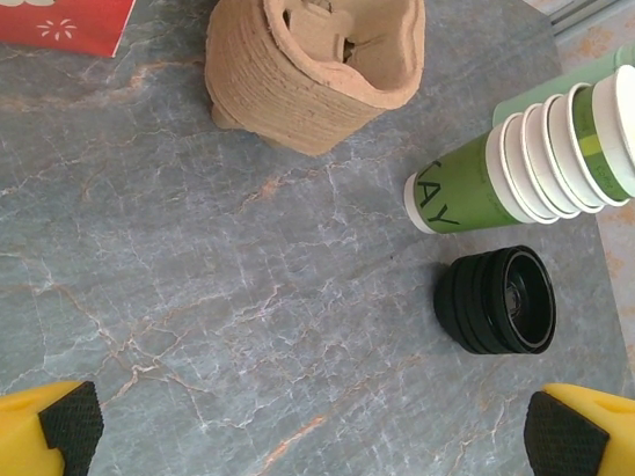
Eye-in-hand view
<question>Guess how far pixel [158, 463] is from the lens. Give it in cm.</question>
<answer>About 25.0 cm.</answer>
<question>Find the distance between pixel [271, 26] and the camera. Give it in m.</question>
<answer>About 0.216 m.</answer>
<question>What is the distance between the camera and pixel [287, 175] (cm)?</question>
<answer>About 34.7 cm.</answer>
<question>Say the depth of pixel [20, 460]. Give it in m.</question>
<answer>About 0.069 m.</answer>
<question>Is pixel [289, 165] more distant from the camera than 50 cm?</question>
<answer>Nope.</answer>
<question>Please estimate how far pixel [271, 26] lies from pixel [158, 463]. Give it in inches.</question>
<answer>About 9.4 in.</answer>
